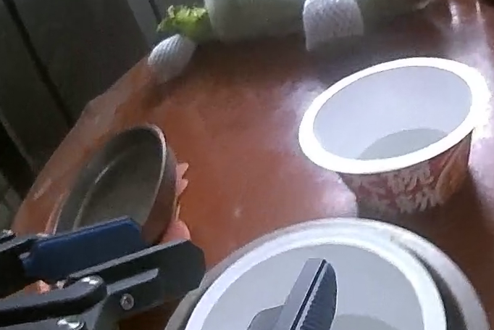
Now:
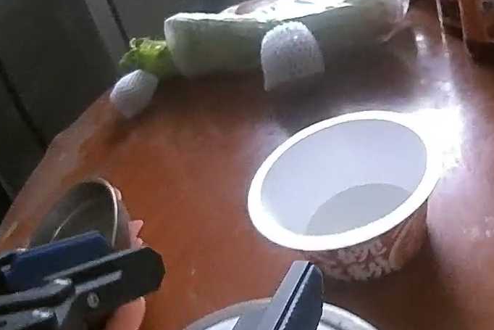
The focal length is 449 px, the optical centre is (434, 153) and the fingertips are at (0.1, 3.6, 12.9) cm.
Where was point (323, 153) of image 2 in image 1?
[370, 96]
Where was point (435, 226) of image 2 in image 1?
[477, 166]
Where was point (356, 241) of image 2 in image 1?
[407, 164]
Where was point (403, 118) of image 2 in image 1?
[447, 64]
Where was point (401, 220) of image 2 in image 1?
[449, 147]
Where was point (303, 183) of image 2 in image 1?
[352, 122]
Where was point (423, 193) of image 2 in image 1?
[469, 126]
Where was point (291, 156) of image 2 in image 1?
[340, 98]
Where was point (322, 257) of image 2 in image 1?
[372, 184]
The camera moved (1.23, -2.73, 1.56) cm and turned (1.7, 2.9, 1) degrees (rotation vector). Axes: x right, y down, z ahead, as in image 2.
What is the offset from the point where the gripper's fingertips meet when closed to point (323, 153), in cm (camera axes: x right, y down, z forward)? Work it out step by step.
In image 1: (370, 96)
Lens distortion: small
Without the rotation = (370, 96) rotated by (-1.7, -2.9, -1) degrees = (346, 110)
Parallax in y = 110 - 153 = -43 px
Pixels from centre = 110 - 153 = -43 px
Depth = (focal length * move down - pixels from centre * move ahead) / parallax = (449 * (-2.73) - (-43) * 1.56) / (-43) = (-1225.77 - (-67.08)) / (-43) = -1158.69 / (-43) = 26.9 cm
Right of the camera = (x - centre x) * depth / focal length = (323 - 434) * 26.9 / 449 = -6.7 cm
Down from the camera = (y - centre y) * depth / focal length = (153 - 153) * 26.9 / 449 = 0.0 cm
Offset = (right, down, depth) - fingertips = (-6.7, 0.0, 26.9) - (0.1, 3.6, 12.9) = (-6.8, -3.6, 14.0) cm
Would the fingertips close on that exact spot? no
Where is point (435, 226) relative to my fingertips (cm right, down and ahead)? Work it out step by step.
In image 1: (477, 166)
Lens distortion: small
Without the rotation = (477, 166) rotated by (-1.7, -2.9, -1) degrees = (455, 179)
Parallax in y = 179 - 226 = -47 px
Pixels from centre = 179 - 153 = 26 px
Depth = (focal length * move down - pixels from centre * move ahead) / parallax = (449 * (-2.73) - 26 * 1.56) / (-47) = (-1225.77 - 40.56) / (-47) = -1266.33 / (-47) = 26.9 cm
Right of the camera = (x - centre x) * depth / focal length = (435 - 434) * 26.9 / 449 = 0.1 cm
Down from the camera = (y - centre y) * depth / focal length = (226 - 153) * 26.9 / 449 = 4.4 cm
Offset = (right, down, depth) - fingertips = (0.1, 4.4, 26.9) - (0.1, 3.6, 12.9) = (0.0, 0.8, 14.0) cm
Would the fingertips close on that exact spot? no
